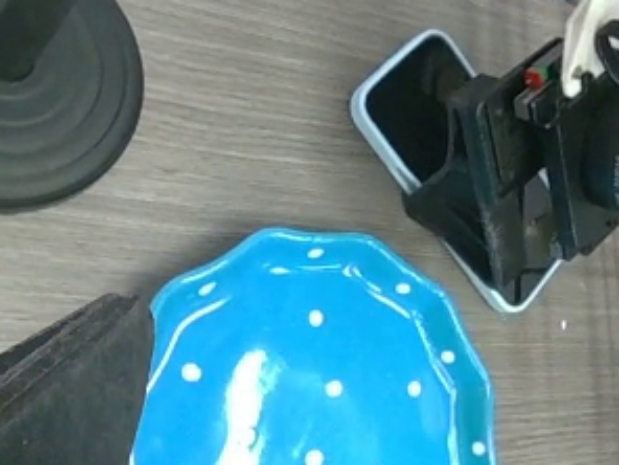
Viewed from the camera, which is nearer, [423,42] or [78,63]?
[78,63]

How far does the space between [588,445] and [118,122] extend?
317mm

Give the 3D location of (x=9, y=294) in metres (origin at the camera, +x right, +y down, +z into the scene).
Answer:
(-0.113, 0.023, 0.328)

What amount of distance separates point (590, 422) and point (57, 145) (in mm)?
330

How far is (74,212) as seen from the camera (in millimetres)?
344

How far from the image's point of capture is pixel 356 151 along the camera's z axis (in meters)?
0.416

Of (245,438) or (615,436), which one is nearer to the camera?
(245,438)

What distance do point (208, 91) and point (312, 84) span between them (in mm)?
56

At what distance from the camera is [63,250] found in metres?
0.340

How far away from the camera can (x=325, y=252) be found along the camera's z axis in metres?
0.376

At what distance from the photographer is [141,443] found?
1.093 ft

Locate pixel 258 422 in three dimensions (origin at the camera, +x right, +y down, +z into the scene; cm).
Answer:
(-2.1, 8.1, 35.9)

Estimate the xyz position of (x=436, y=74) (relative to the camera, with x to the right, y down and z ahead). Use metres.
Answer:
(0.067, -0.083, 0.426)

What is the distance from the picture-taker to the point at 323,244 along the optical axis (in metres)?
0.372

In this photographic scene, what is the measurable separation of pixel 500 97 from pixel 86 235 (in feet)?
0.576

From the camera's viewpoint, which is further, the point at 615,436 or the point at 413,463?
the point at 615,436

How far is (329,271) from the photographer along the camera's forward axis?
385mm

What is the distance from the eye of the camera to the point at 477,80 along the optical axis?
319 mm

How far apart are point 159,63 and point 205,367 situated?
0.442 feet

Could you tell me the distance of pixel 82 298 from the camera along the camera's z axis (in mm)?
341

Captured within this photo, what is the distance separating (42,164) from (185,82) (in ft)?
0.260

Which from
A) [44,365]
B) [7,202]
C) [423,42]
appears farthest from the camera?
[423,42]

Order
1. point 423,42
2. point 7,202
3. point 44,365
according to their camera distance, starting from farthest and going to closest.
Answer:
point 423,42 → point 7,202 → point 44,365
